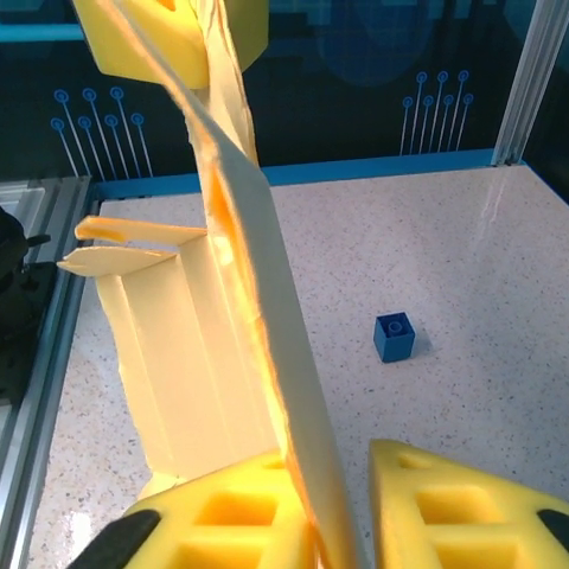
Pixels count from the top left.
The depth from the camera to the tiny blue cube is 0.473 m.
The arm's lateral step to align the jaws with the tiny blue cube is 0.052 m to the right.
